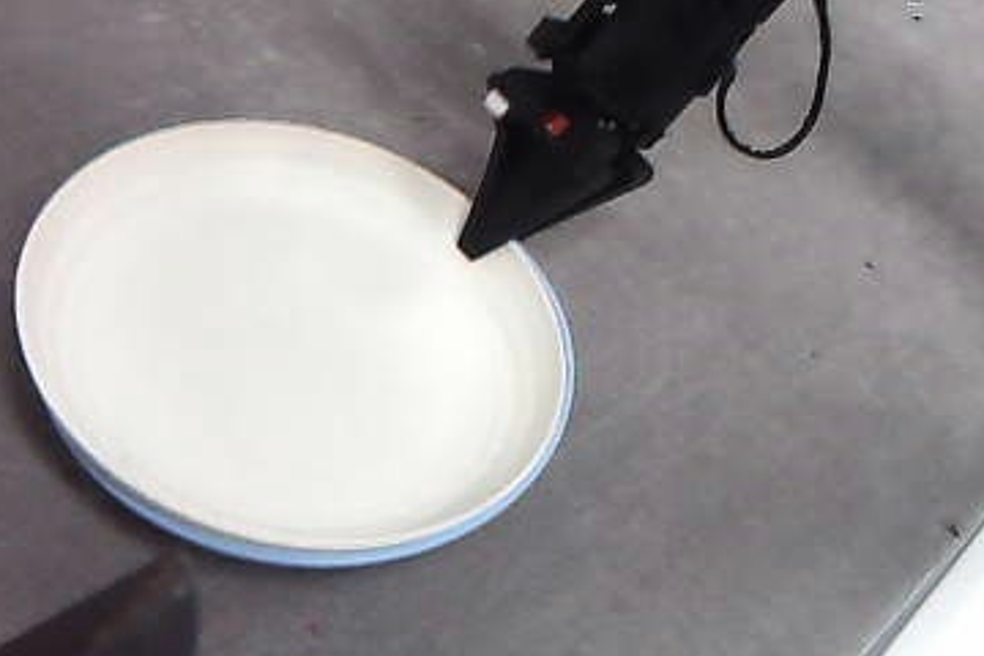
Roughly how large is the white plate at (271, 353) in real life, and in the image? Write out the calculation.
Actual size ≈ 21.6 cm
Edge pixels: (18, 277), (567, 414)
Apparent size = sqrt((567 - 18)^2 + (414 - 277)^2) = 566 px
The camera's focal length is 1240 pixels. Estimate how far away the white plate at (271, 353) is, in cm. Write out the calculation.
Depth = focal length * actual size / apparent size = 1240 * 21.6 / 566 = 47.3 cm
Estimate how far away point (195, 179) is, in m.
0.54
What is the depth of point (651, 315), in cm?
59.2
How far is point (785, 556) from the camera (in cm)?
52.2
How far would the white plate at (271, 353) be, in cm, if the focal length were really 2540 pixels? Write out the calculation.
Depth = focal length * actual size / apparent size = 2540 * 21.6 / 566 = 96.9 cm
